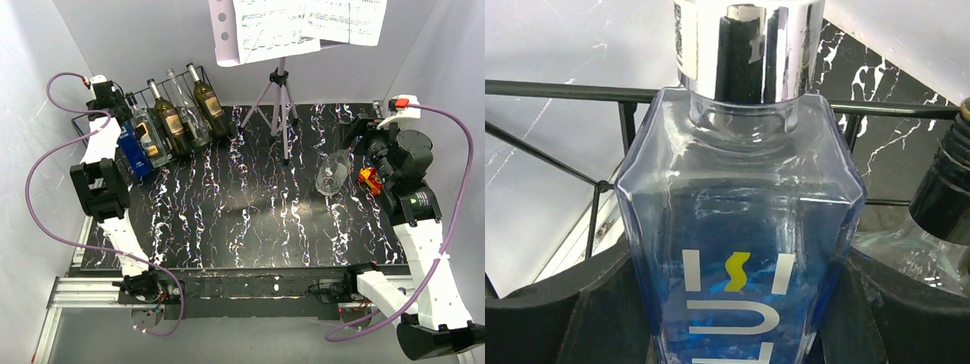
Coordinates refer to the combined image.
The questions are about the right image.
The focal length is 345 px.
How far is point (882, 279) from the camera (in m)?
0.083
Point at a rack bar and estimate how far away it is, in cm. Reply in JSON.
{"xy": [555, 90], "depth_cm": 11.9}
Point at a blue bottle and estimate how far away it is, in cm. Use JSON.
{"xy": [739, 239], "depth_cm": 8.5}
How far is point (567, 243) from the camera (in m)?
0.307
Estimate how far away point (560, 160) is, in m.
0.246
